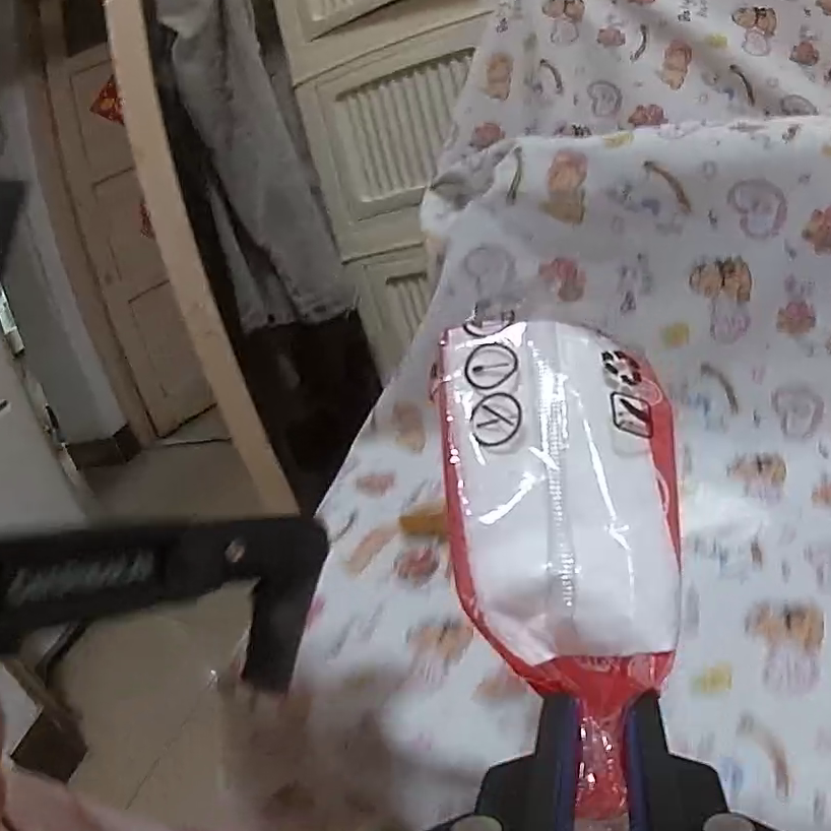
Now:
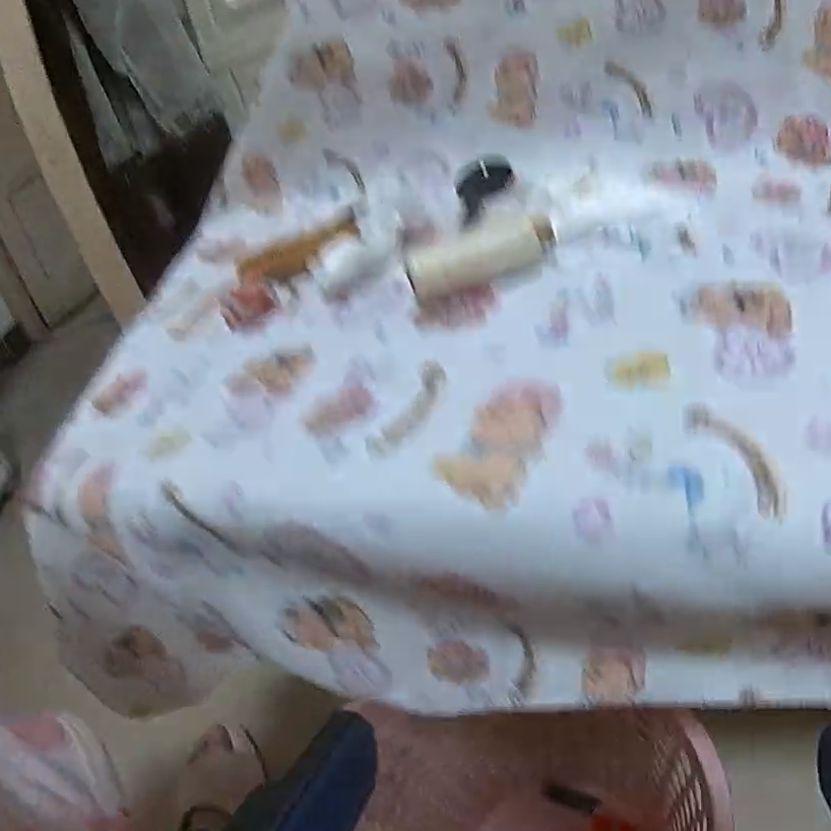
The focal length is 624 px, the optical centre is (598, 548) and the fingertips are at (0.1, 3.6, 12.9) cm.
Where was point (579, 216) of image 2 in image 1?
[676, 518]
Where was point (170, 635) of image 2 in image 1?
[322, 794]
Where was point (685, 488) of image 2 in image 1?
[732, 775]
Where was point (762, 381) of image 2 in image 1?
[793, 693]
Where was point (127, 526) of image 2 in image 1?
[327, 733]
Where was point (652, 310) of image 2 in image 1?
[725, 625]
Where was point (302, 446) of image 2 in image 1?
[474, 708]
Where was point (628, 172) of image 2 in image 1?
[716, 469]
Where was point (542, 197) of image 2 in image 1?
[651, 501]
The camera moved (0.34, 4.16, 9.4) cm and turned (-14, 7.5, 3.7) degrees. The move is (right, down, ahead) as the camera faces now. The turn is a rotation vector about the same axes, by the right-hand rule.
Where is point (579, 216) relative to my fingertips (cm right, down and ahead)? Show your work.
Same point in image 1: (676, 518)
Lens distortion: too large to triangulate
Depth by eye ≈ 24.6 cm
Right of the camera ≈ -0.9 cm
Down from the camera ≈ -14.6 cm
From the fingertips = (right, down, depth) − fingertips = (-0.9, -14.6, 24.6) − (0.1, 3.6, 12.9) = (-1.0, -18.2, 11.7) cm
Is that point where the fingertips would close? no
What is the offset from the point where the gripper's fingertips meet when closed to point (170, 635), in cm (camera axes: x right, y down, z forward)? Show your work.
Same point in image 1: (322, 794)
Lens distortion: too large to triangulate
Depth by eye ≈ 26.7 cm
Right of the camera ≈ -22.3 cm
Down from the camera ≈ 4.5 cm
From the fingertips = (right, down, depth) − fingertips = (-22.3, 4.5, 26.7) − (0.1, 3.6, 12.9) = (-22.4, 0.9, 13.8) cm
Is that point where the fingertips would close? no
